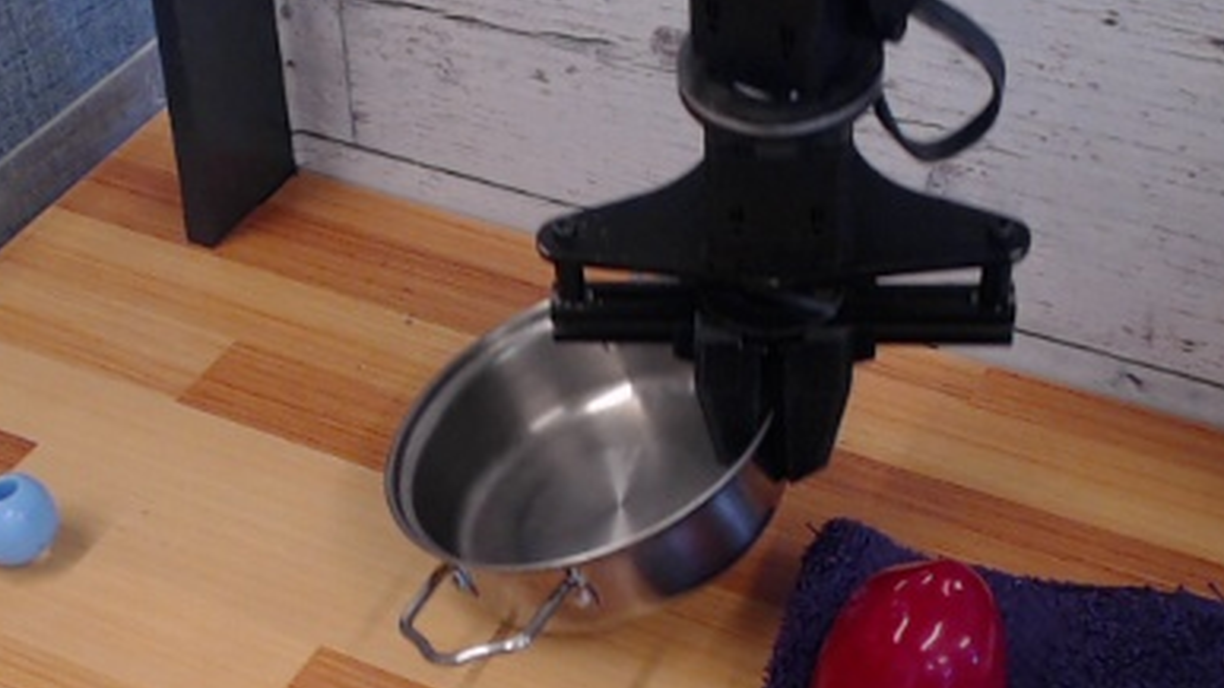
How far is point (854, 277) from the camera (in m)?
0.40
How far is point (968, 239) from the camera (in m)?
0.40
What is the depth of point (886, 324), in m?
0.42
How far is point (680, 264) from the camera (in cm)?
40.7
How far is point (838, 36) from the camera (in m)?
0.36
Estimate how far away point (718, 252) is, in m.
0.40
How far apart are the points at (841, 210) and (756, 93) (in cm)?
3.4
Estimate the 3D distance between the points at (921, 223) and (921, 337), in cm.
2.7
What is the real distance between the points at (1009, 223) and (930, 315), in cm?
2.6
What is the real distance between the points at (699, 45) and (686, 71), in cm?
0.7
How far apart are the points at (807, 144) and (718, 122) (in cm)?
1.7
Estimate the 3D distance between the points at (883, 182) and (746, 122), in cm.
6.3
